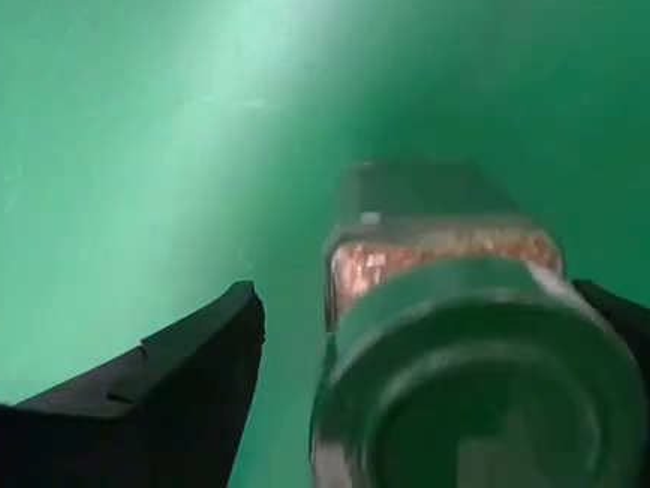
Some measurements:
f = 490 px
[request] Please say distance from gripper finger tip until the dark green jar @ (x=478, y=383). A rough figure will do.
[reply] 47 millimeters in a straight line.
